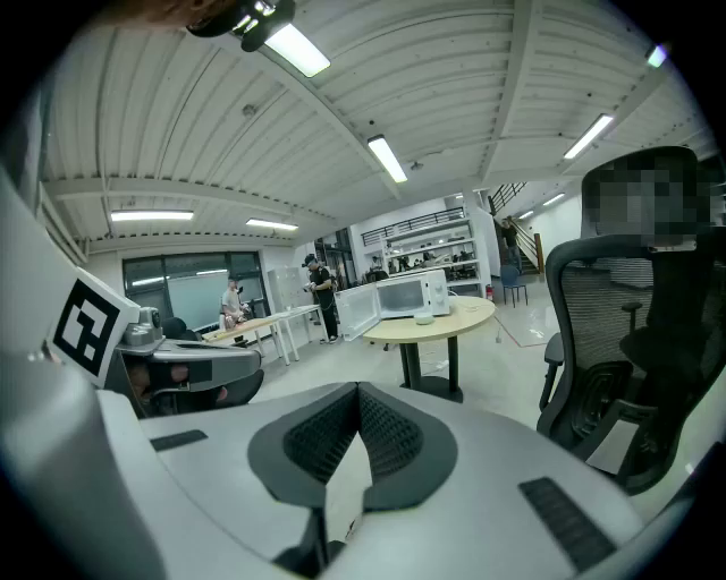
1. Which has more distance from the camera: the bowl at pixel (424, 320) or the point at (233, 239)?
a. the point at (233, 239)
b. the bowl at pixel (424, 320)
a
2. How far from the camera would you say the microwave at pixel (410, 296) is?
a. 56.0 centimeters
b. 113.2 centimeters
b
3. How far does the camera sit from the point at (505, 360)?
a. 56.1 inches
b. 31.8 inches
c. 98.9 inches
a
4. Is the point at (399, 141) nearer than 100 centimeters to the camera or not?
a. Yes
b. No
b
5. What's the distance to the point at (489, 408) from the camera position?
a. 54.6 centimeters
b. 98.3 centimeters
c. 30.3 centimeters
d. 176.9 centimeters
b
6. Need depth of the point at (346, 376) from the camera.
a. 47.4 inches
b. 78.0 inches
b
